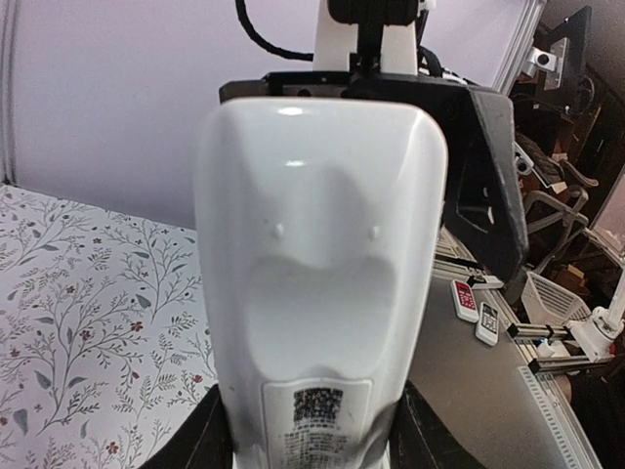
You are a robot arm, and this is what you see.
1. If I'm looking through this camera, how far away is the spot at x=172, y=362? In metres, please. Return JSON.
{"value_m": 0.382}
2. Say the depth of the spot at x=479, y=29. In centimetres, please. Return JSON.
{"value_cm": 53.1}
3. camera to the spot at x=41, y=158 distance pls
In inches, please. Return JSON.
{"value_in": 22.5}
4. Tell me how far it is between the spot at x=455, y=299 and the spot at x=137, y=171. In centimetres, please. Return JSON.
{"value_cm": 74.9}
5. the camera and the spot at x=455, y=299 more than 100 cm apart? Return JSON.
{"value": false}
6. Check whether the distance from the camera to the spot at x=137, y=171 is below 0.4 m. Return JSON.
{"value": false}
